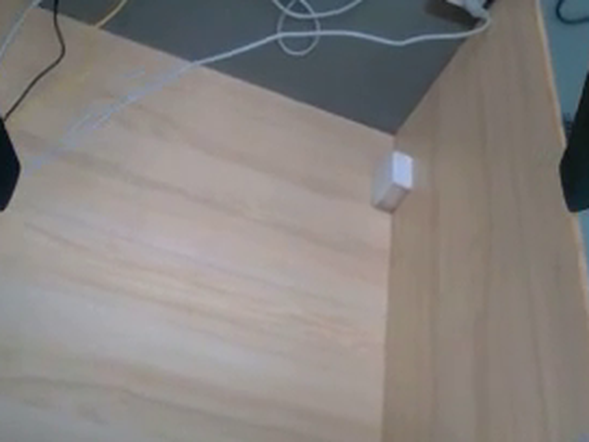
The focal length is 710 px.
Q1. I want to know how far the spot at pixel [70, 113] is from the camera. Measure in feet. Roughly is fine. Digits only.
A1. 4

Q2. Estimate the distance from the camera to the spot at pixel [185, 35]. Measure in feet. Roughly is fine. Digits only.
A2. 4

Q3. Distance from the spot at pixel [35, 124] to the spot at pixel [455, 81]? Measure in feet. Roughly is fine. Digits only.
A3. 2

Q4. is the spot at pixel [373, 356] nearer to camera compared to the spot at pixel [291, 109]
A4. yes

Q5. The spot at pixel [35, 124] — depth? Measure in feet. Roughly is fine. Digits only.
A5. 4

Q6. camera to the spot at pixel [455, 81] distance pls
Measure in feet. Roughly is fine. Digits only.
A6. 4

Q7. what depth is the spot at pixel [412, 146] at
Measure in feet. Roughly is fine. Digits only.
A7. 4

